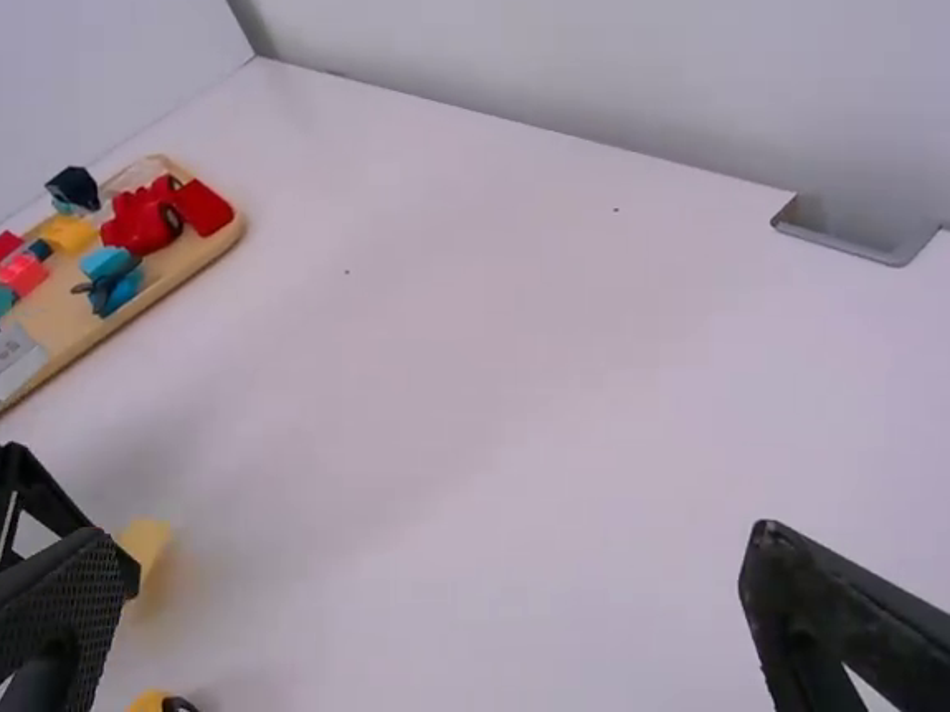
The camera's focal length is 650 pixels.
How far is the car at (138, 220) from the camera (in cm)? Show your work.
Real size ~ 6.5 cm
Edge pixels: (100, 236), (176, 206)
Apparent size = sqrt((176 - 100)**2 + (236 - 206)**2) = 82 px
Depth = focal length * real size / apparent size = 650 * 6.5 / 82 = 51.5 cm
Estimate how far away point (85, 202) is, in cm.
60.8
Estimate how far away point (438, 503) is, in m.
0.285
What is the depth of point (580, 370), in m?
0.308
